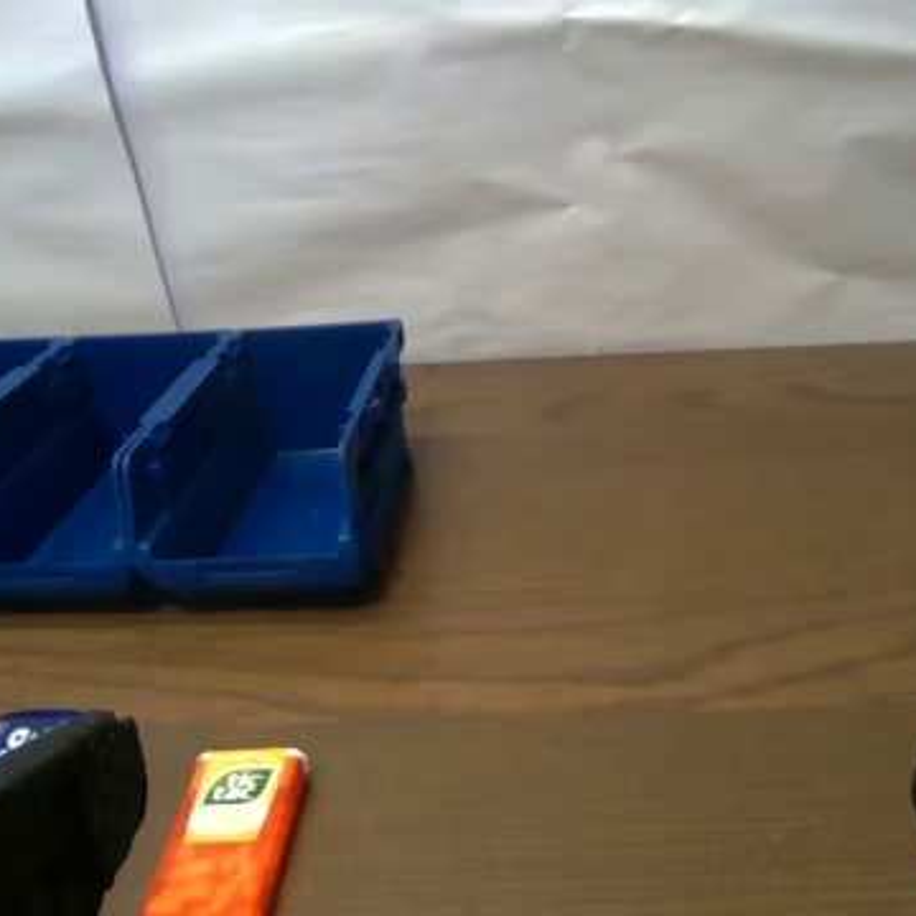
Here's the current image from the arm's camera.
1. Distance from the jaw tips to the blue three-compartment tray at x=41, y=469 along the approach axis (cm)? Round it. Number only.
30
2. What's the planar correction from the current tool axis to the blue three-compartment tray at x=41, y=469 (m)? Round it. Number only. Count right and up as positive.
[-0.26, -0.13]
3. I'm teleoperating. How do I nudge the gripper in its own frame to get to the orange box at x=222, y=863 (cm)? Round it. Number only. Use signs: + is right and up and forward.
[-10, -15, 9]
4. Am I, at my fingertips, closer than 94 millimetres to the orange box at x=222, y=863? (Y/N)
N.
